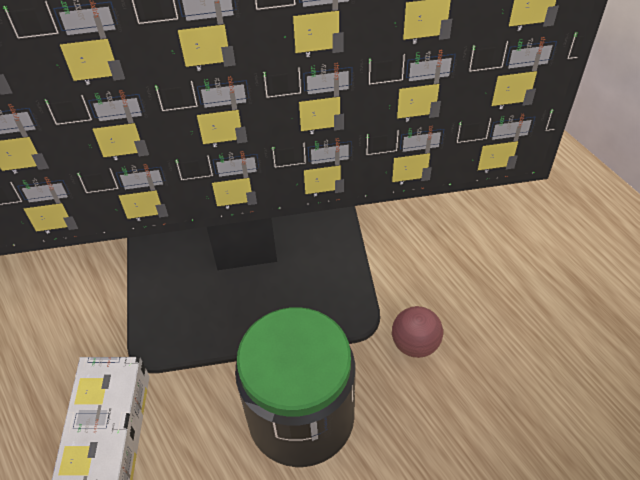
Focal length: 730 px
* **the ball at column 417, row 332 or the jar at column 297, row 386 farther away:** The ball.
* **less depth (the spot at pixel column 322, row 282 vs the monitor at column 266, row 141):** The monitor at column 266, row 141.
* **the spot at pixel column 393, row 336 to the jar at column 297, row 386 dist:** 13.9 cm.
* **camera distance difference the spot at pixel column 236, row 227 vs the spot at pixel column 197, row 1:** 19.2 cm.
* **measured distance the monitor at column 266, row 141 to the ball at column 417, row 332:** 19.6 cm.
